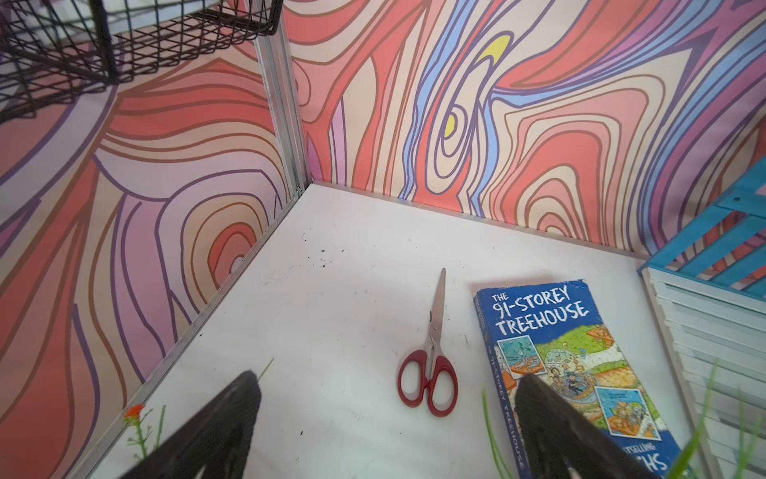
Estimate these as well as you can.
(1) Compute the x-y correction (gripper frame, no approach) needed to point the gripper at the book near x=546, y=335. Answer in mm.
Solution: right by 182, then down by 140
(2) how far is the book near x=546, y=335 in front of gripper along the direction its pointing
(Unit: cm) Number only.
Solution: 15.8
